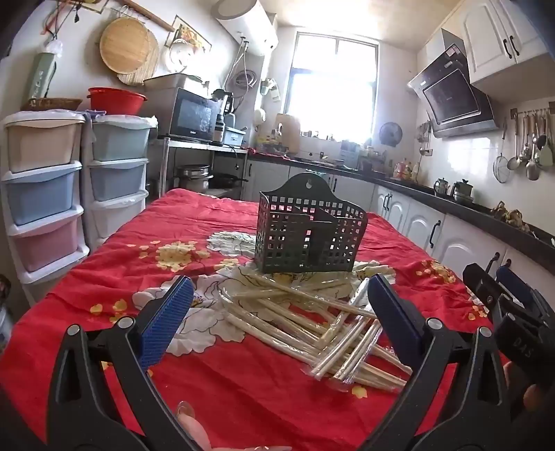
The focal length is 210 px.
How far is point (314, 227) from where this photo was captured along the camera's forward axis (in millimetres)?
324

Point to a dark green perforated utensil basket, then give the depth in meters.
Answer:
(309, 231), 0.326 meters

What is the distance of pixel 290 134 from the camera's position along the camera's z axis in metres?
2.38

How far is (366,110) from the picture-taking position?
2246mm

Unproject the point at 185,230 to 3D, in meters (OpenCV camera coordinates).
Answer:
(-0.195, 0.019, 0.428)

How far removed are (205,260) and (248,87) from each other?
221.4 cm

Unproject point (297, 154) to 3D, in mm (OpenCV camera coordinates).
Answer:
(244, -797, 2465)

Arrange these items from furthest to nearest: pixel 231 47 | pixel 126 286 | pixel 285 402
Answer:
pixel 231 47, pixel 126 286, pixel 285 402

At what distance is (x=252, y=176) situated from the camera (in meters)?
2.07

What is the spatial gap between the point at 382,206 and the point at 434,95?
111.8 centimetres

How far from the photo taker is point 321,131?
2425mm

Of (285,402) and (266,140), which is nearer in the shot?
(285,402)

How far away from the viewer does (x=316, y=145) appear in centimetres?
241.7

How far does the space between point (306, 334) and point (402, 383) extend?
12.3 centimetres

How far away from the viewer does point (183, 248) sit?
13.68 inches

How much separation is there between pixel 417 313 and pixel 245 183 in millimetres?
2088

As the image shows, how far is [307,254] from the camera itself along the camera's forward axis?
0.34 m

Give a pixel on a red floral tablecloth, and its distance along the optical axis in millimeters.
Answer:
(243, 382), 143 millimeters

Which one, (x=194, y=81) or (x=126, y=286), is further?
(x=194, y=81)
